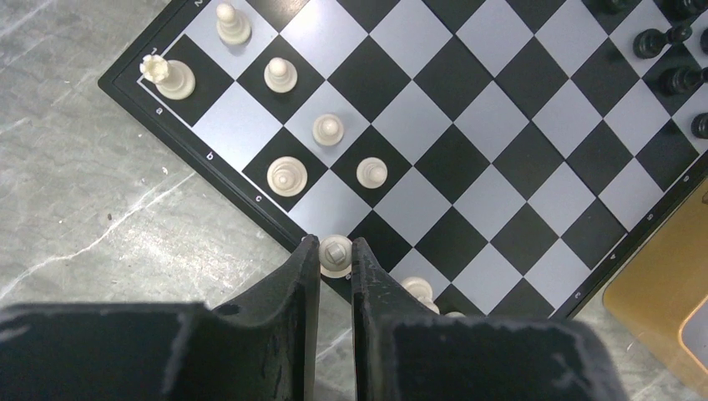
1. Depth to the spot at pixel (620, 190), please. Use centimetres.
The depth is 21.1 centimetres.
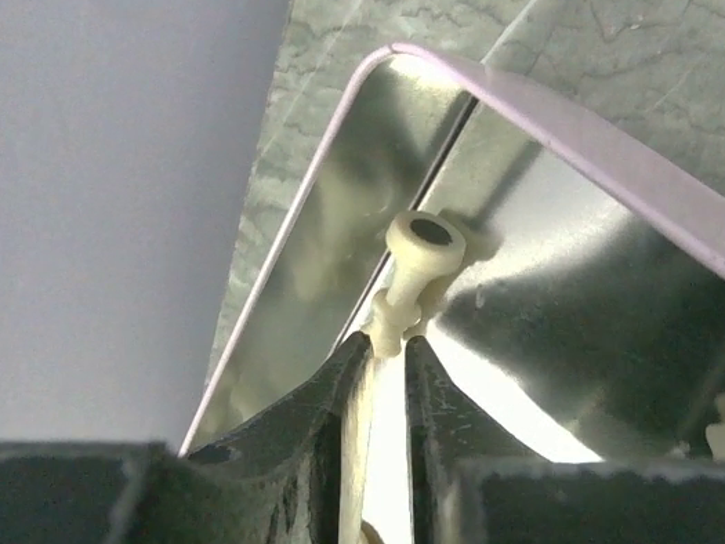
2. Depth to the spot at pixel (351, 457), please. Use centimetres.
The depth is 11.0 centimetres.
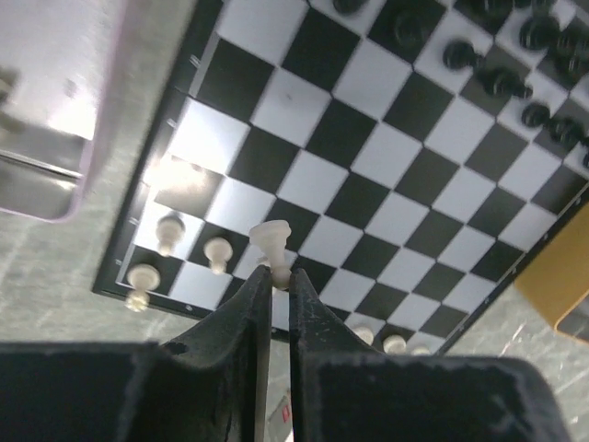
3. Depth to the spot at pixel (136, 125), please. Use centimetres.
The depth is 21.5 centimetres.
